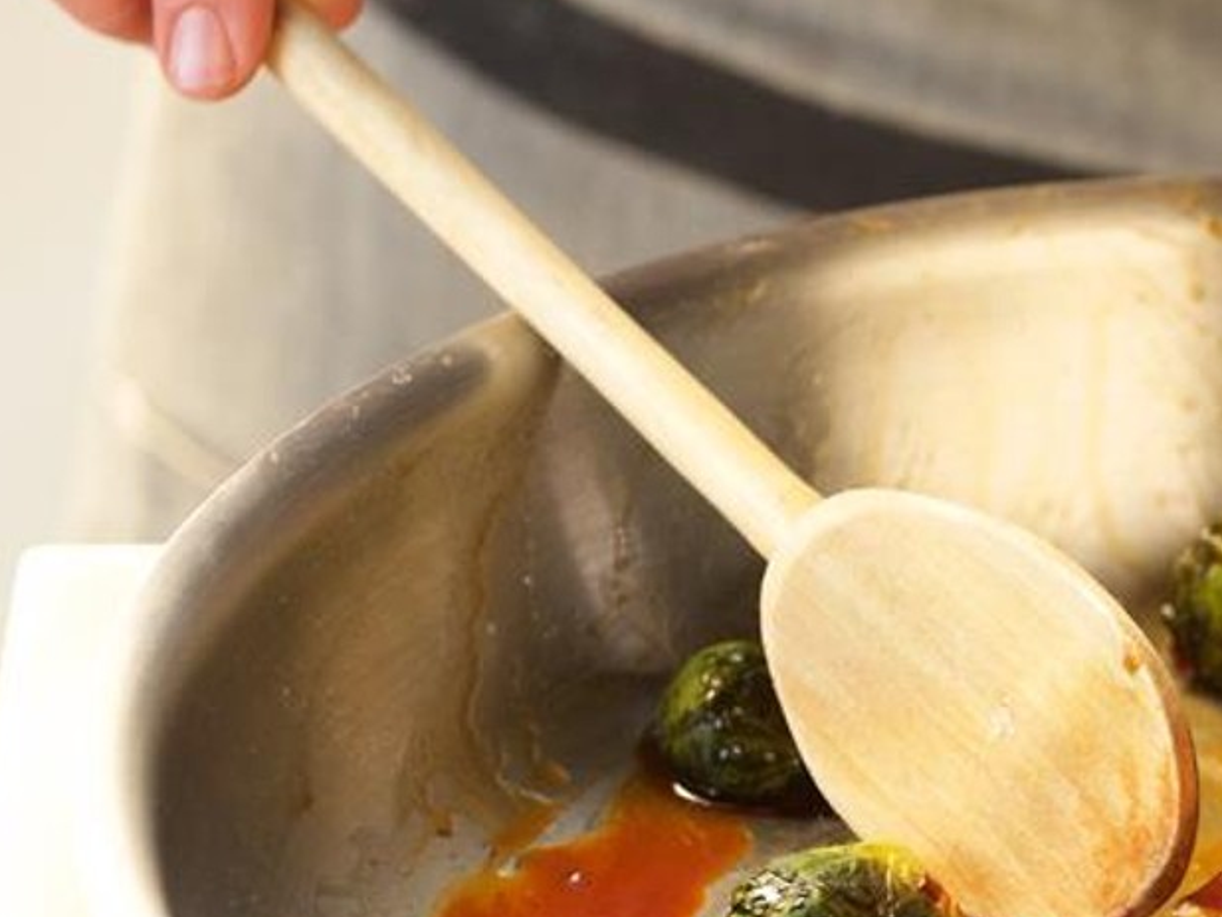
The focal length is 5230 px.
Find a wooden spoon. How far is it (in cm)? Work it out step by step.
Pixel: (852, 587)
Endpoints: (274, 26), (1169, 888)
Size in the image = √((1169 − 274)² + (888 − 26)²) = 1243 px
True size ≈ 16.1 cm
Depth = focal length × true size / size in the image = 5230 × 16.1 / 1243 = 67.7 cm
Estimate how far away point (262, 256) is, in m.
0.89
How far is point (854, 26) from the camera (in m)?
0.84
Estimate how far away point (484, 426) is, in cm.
69.9
